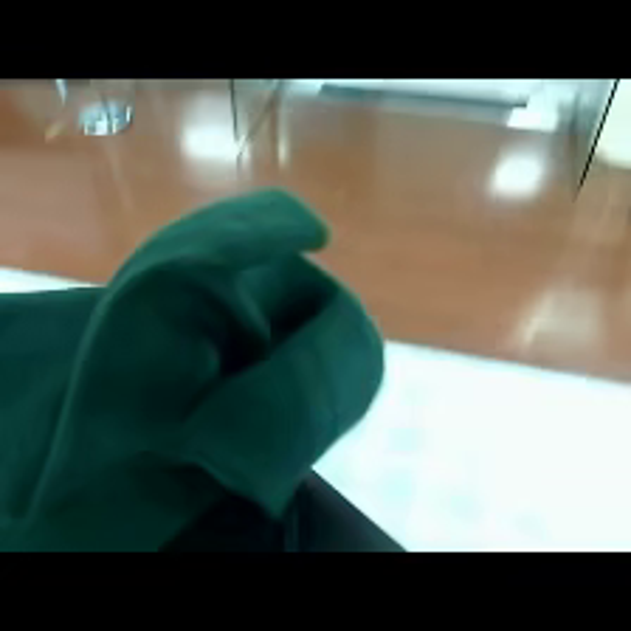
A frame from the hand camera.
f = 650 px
range to the surface at x=339, y=530 ... 0.141 metres.
